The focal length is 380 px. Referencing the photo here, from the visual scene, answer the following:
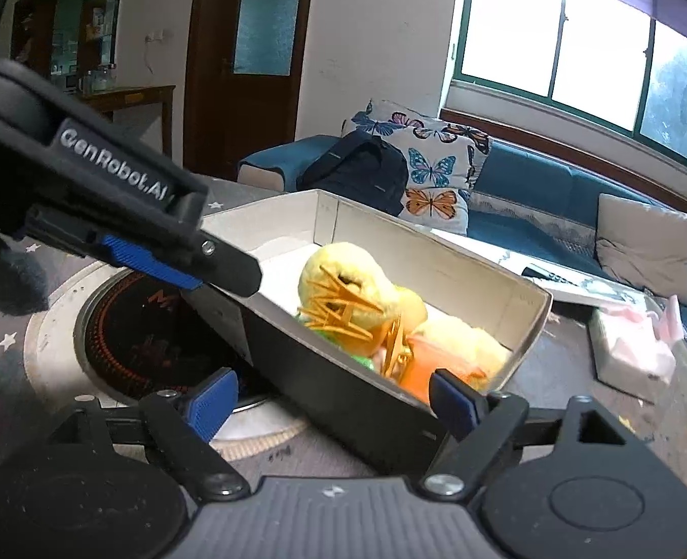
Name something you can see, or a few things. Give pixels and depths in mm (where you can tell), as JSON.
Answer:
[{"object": "strands", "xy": [353, 296]}, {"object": "pink-filled pack", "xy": [637, 347], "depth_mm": 262}, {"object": "box", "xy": [368, 225], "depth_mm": 383}]

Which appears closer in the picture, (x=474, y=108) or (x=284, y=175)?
(x=284, y=175)

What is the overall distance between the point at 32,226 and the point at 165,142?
2.499 metres

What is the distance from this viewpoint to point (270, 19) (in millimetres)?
1906

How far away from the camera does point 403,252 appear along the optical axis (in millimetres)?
364

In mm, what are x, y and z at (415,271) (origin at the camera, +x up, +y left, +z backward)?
(8, -69, -360)

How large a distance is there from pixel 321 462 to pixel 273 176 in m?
1.160

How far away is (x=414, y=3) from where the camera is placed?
1.477 meters

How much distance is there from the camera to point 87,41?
2.114m

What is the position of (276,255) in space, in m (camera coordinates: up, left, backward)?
(0.025, 0.072, -0.400)

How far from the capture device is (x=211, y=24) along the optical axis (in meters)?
1.836

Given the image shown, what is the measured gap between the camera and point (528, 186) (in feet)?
5.181

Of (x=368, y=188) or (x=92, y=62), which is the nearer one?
(x=368, y=188)

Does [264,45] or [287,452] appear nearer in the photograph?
[287,452]

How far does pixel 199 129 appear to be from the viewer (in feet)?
7.135

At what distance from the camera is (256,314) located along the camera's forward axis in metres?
0.211

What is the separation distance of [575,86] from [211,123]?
2.450 metres
